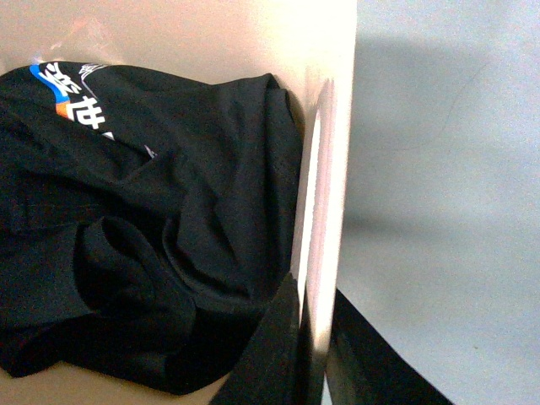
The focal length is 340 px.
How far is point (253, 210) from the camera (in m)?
0.207
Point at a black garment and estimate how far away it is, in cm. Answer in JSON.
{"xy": [148, 181], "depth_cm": 25.8}
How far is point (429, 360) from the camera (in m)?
0.296
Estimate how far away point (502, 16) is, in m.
0.309
